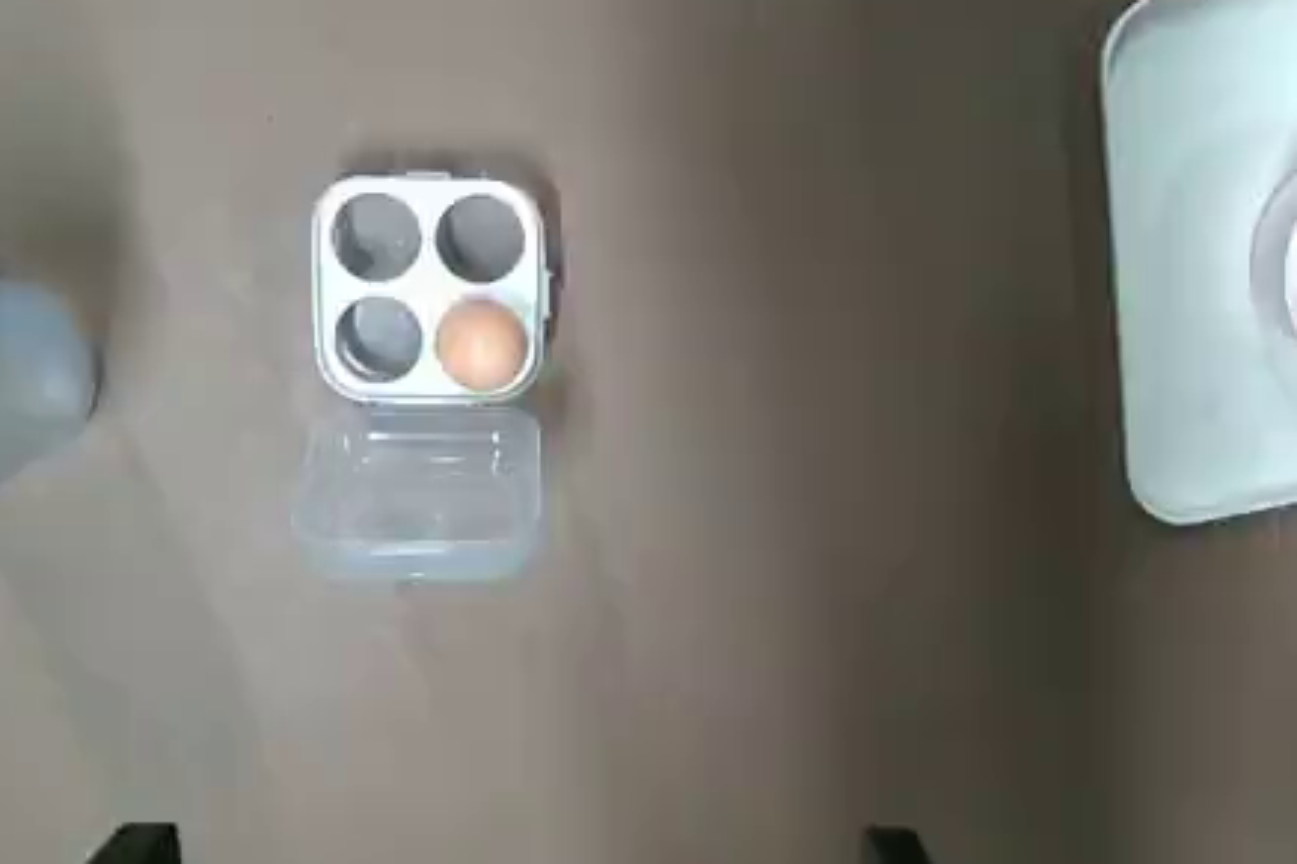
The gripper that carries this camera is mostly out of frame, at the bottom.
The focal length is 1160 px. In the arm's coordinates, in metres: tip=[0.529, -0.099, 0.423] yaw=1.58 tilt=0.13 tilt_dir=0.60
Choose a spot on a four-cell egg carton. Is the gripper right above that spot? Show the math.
Four-cell egg carton: at (422, 482)
Going straight down, the gripper lands at: (522, 383)
Error right in the picture ~ -0.045 m
Error up in the picture ~ -0.039 m
Picture right, in the arm's axes = (cos(yaw), sin(yaw)) = (cos(1.58), sin(1.58)) = (-0.009, 1.000)
Picture up, in the arm's axes = (-sin(yaw), cos(yaw)) = (-1.000, -0.009)
Move = error right * picture right + error up * picture up = -0.045 * (-0.009, 1.000) + (-0.039) * (-1.000, -0.009) = (0.039, -0.045) m
Target = tip + move = (0.529, -0.099) + (0.039, -0.045) = (0.568, -0.144) m
Length of the move = sqrt(0.039**2 + (-0.045)**2) = 0.060 m
Lined up (within 0.02 m)? 0.060 >= 0.02, so no
